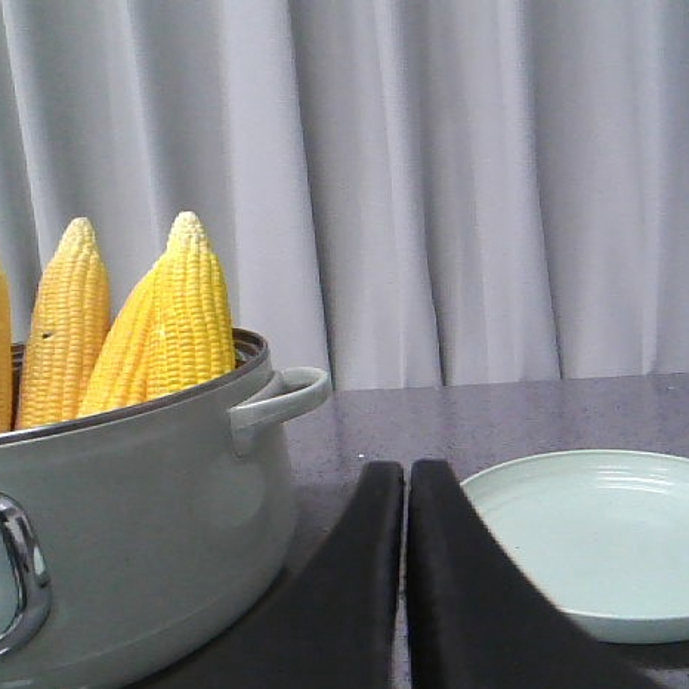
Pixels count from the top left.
the pot left-right offset: left: 4.8in
the corn located at (71, 306) left-right offset: left: 8.0in
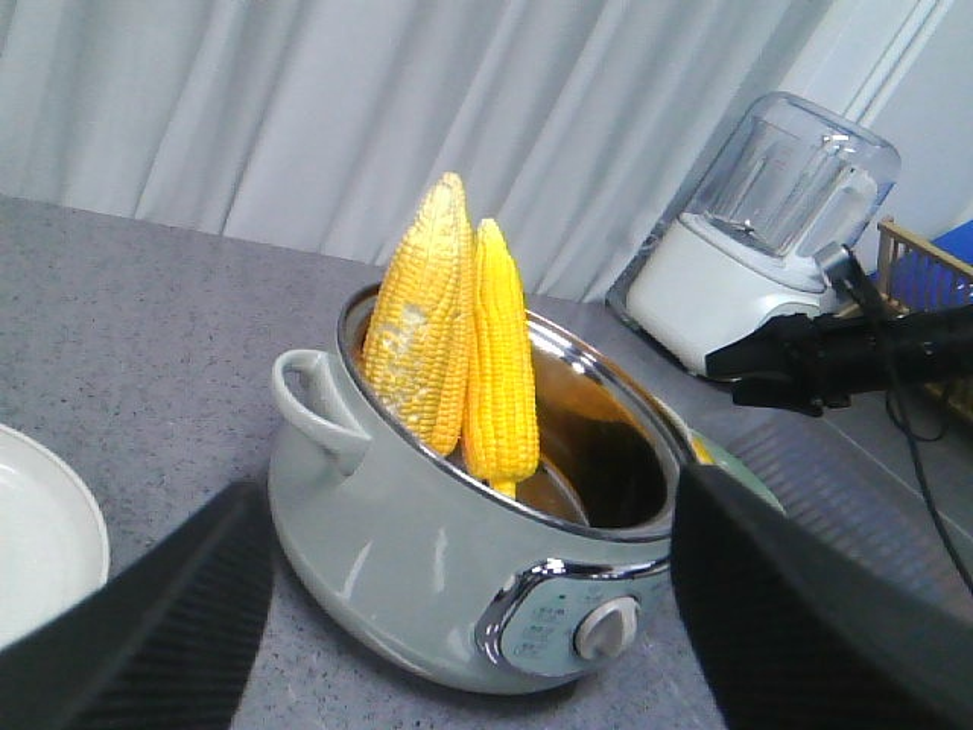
the cream plate left-right offset: left: 7.9in
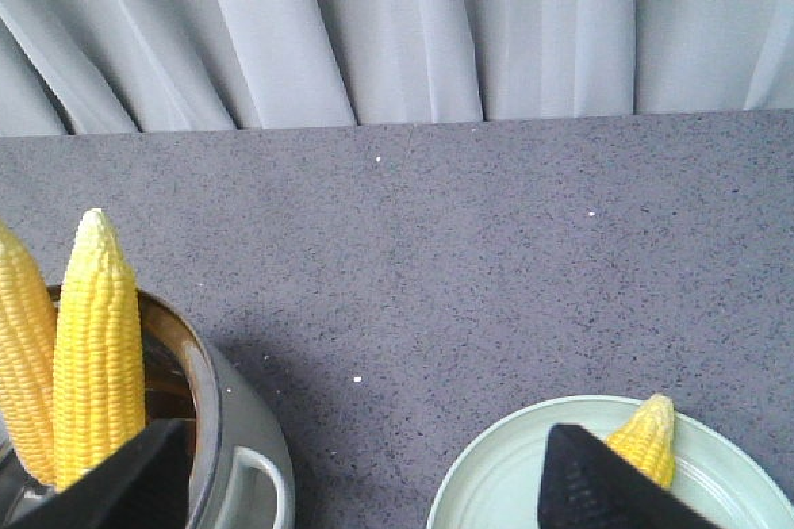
the corn located at (10, 310) left-right offset: left: 7.4in
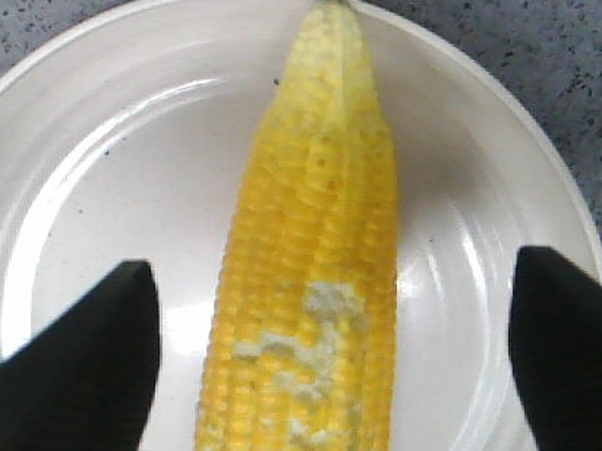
the cream plate left-right offset: left: 2.7in
